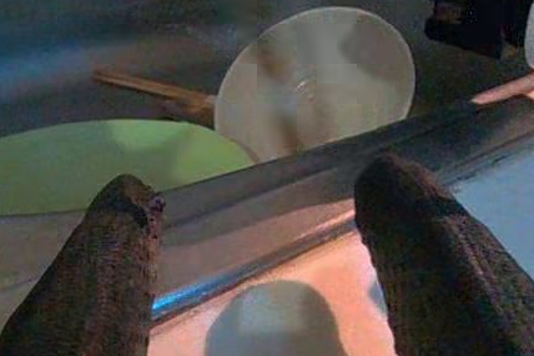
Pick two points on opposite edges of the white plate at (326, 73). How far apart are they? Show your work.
Real size: about 15.8 cm
Opposite edges: (215, 109), (409, 48)
Size in pixels = sqrt((409 - 215)^2 + (109 - 48)^2) = 203 px
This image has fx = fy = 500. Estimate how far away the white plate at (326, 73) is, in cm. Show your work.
Depth = focal length * real size / size in pixels = 500 * 15.8 / 203 = 38.9 cm
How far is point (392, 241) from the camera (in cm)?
8.6
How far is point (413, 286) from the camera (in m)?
0.077
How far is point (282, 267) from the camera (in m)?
0.131
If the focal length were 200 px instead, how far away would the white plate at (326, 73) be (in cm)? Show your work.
Depth = focal length * real size / size in pixels = 200 * 15.8 / 203 = 15.6 cm
